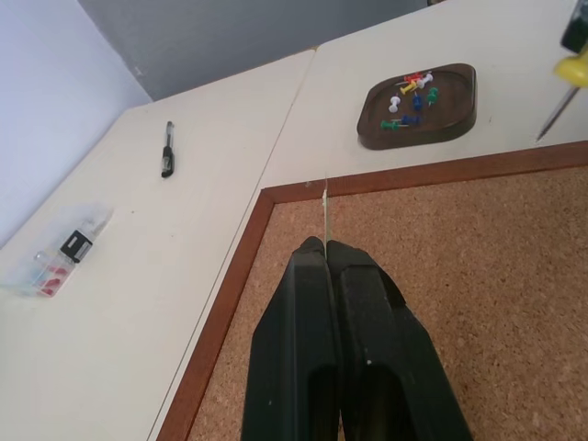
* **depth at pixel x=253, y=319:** 215 millimeters
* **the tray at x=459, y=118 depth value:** 260 millimeters
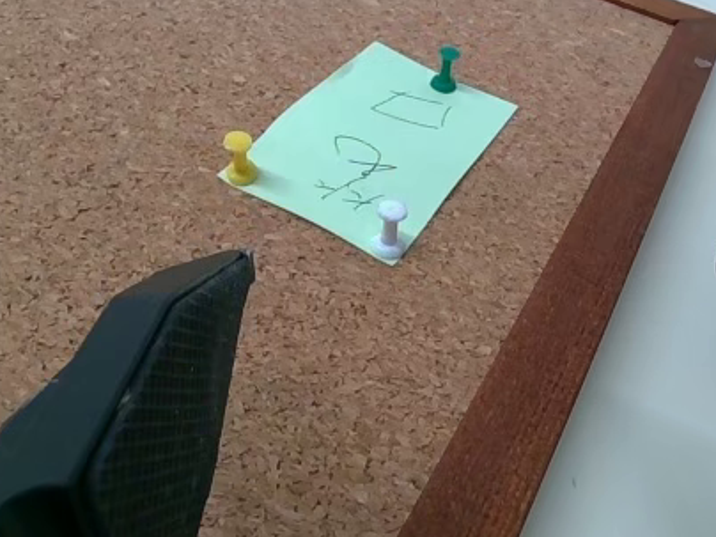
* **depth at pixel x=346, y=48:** 218 millimeters
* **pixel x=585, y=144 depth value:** 197 millimeters
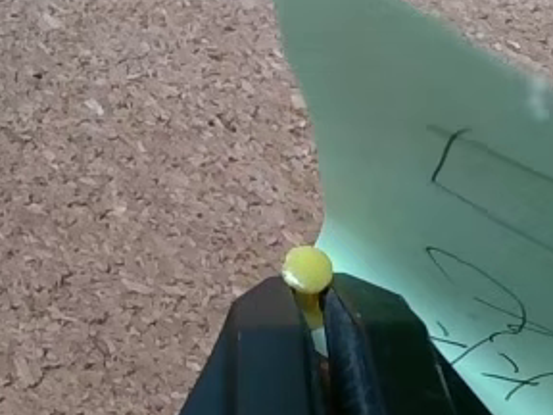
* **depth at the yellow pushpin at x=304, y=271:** 96 millimeters
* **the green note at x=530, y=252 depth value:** 77 millimeters
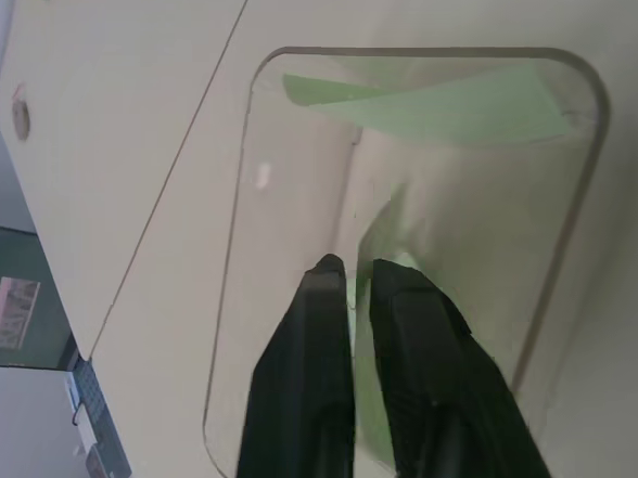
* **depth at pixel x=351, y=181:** 188 millimeters
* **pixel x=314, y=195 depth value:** 204 millimeters
